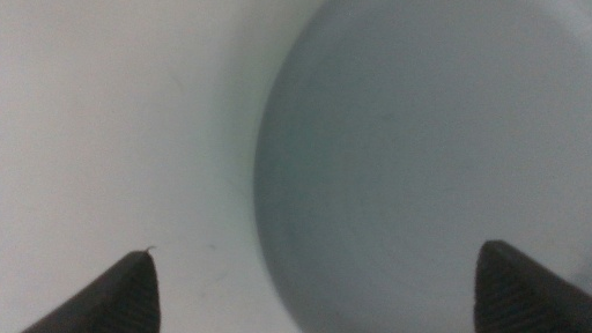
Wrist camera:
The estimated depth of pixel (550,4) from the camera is 9 inches.
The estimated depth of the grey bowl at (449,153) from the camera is 9 inches.
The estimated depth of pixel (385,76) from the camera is 8 inches.
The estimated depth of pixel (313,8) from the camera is 8 inches.
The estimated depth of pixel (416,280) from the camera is 9 inches.
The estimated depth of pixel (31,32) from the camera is 8 inches.
